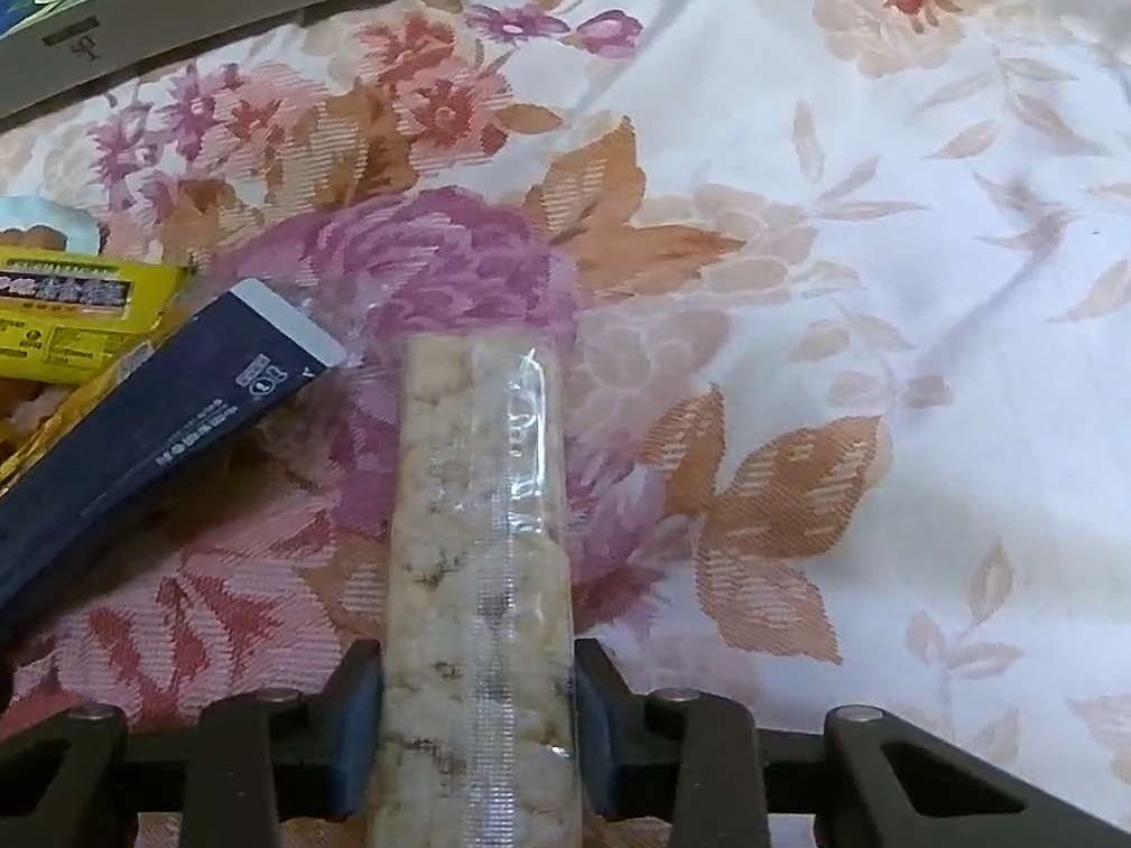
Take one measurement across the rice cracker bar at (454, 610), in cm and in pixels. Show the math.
True span ≈ 3.0 cm
Opposite edges: (385, 612), (572, 608)
Apparent span = √((572 − 385)² + (612 − 608)²) = 187 px
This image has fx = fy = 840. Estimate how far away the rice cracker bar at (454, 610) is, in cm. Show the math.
Distance = focal length × true span ÷ apparent span = 840 × 3.0 ÷ 187 = 13.5 cm
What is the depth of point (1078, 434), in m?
0.15
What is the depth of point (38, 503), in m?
0.19
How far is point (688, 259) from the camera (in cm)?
22.9
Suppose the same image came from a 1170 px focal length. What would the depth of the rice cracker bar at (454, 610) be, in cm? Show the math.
Distance = focal length × true span ÷ apparent span = 1170 × 3.0 ÷ 187 = 18.8 cm
